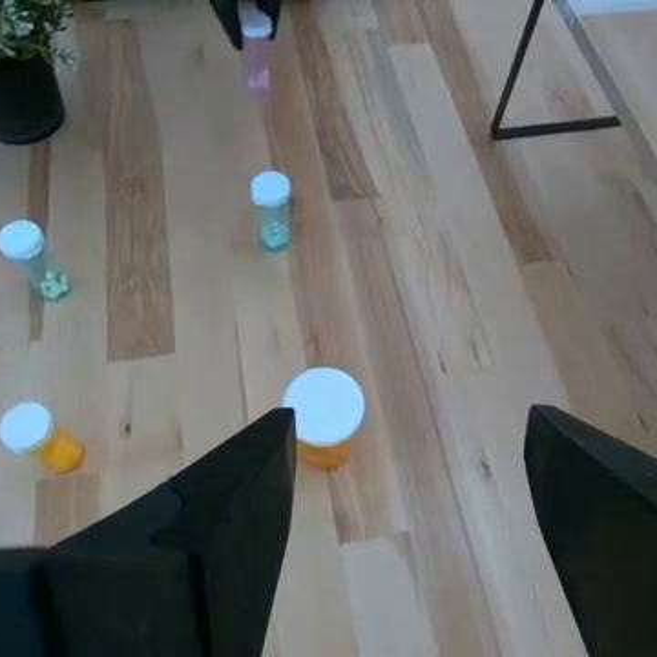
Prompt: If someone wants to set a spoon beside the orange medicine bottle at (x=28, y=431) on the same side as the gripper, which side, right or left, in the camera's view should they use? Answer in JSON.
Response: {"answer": "right"}

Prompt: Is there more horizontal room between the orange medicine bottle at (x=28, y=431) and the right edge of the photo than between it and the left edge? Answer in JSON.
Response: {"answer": "yes"}

